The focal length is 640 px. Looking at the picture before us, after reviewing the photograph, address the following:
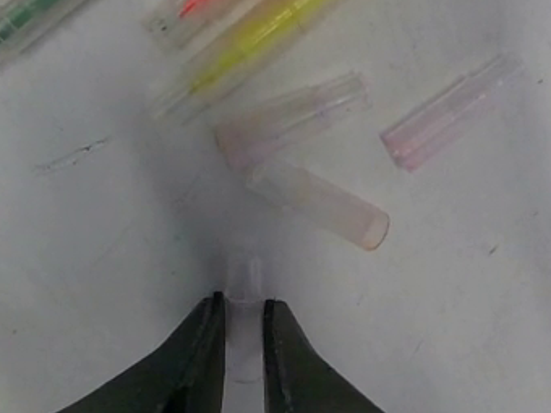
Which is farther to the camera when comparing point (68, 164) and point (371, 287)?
point (371, 287)

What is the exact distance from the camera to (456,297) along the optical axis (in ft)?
0.546

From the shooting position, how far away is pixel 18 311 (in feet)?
0.462

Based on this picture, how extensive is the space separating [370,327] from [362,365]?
1.2cm

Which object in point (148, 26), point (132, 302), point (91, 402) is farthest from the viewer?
point (132, 302)

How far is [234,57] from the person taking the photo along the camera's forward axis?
0.420 feet

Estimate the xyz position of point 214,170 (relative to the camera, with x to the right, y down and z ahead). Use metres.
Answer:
(-0.013, -0.008, 0.138)

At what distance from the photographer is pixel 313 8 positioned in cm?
12.7

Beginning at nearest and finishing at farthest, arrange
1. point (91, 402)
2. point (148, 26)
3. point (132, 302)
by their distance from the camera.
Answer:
point (91, 402) → point (148, 26) → point (132, 302)

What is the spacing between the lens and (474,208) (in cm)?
15.7

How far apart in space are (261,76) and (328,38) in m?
0.016

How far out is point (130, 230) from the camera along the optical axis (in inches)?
5.48

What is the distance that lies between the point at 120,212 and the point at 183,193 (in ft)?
0.047

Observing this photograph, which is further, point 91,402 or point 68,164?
point 68,164

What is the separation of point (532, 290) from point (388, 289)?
43 mm

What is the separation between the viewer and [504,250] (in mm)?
164

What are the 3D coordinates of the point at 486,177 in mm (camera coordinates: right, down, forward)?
(51, -7, 154)

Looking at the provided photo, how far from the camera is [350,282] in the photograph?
0.157 meters

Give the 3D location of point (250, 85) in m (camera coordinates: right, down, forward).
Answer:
(-0.005, -0.025, 0.132)

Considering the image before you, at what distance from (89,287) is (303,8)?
76 mm

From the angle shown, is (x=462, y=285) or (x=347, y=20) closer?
(x=347, y=20)

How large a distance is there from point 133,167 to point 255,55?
0.113 feet

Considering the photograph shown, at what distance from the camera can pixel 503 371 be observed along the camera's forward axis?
181mm
